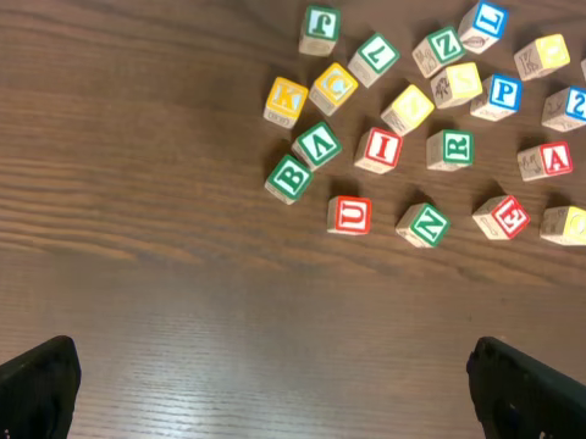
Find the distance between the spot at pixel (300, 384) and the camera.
35.8 cm
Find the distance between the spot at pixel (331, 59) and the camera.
38.7 cm
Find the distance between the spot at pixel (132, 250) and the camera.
34.2 cm
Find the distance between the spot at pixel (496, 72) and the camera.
41.4 cm
